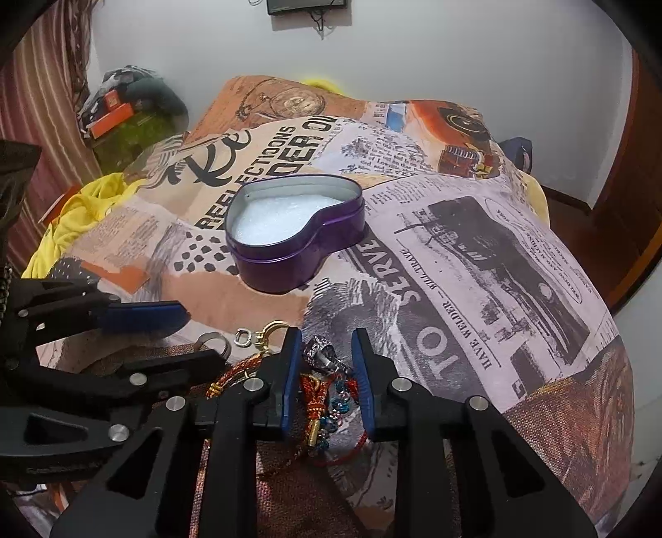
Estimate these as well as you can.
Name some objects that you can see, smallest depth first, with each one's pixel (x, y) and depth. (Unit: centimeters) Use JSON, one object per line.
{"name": "gold ring", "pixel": [261, 341], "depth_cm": 13.3}
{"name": "purple heart-shaped tin", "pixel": [284, 265], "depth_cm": 14.2}
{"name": "yellow cloth", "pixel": [327, 85], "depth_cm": 109.9}

